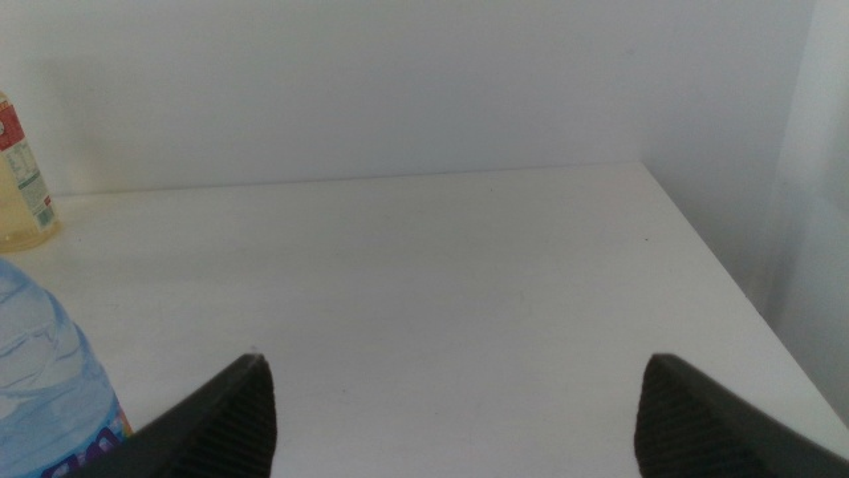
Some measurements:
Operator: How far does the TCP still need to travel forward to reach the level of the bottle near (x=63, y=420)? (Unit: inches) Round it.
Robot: 4 inches.
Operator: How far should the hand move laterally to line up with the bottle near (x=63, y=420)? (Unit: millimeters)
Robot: Left by 149 millimeters.
